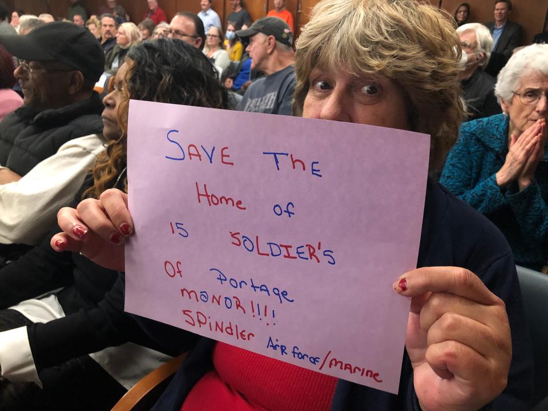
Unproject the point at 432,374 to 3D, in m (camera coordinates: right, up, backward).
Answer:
(0.21, -0.22, -0.55)

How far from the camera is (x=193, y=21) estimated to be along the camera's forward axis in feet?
11.2

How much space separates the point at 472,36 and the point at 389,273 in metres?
2.87

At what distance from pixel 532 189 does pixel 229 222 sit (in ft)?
4.42

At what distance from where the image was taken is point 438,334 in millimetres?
498

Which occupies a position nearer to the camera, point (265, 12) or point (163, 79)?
point (163, 79)

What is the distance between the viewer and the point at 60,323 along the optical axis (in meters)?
1.06

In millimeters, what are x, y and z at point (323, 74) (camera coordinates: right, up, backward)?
(95, 253, -808)

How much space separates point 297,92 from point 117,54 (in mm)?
3533

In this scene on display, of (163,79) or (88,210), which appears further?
(163,79)

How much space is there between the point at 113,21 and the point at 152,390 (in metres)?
7.04

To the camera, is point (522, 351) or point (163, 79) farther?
point (163, 79)

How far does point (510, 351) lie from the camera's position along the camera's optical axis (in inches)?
20.1

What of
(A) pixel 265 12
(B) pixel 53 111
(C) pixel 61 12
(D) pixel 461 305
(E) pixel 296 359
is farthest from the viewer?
(C) pixel 61 12

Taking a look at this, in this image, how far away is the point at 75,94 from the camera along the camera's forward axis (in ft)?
5.99

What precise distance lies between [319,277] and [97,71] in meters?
1.66

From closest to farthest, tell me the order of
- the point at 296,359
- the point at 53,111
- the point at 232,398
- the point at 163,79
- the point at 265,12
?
the point at 296,359
the point at 232,398
the point at 163,79
the point at 53,111
the point at 265,12

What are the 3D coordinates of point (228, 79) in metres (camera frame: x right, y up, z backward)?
(-0.60, 1.65, -5.47)

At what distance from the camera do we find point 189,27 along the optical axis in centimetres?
341

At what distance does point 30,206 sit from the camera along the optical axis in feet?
4.60

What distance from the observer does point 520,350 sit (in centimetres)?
70

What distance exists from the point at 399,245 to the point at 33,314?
47.1 inches

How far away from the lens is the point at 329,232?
22.0 inches
